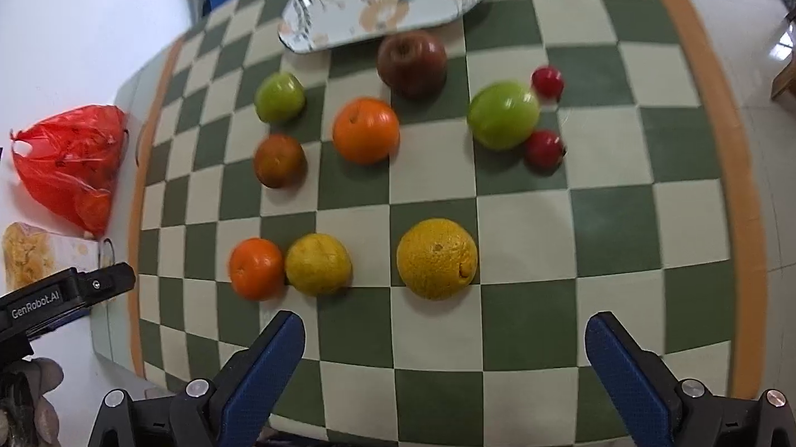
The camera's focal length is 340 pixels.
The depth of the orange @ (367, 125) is 11 in.
